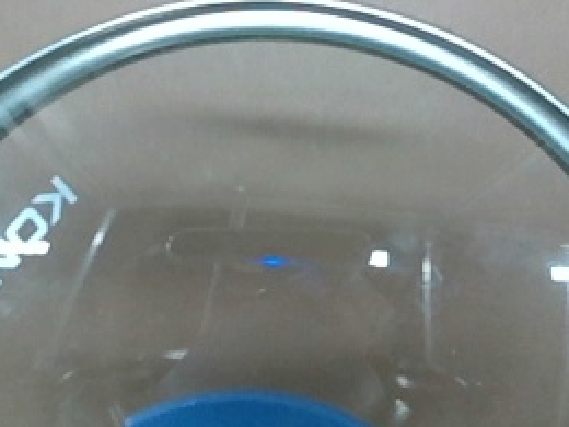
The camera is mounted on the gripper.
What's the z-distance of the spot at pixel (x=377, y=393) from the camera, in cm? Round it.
31cm
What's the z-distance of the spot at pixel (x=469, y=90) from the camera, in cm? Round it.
16cm
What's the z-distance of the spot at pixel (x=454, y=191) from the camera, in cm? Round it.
30cm
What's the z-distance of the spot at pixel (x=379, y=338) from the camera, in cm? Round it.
31cm
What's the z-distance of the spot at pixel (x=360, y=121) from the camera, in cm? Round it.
30cm
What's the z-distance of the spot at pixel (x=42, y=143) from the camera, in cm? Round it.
27cm
